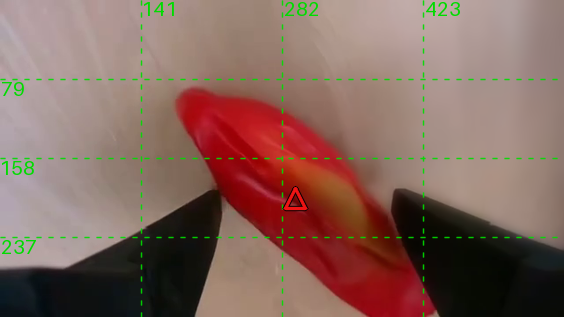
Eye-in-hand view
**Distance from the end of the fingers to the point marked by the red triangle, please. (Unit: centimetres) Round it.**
2

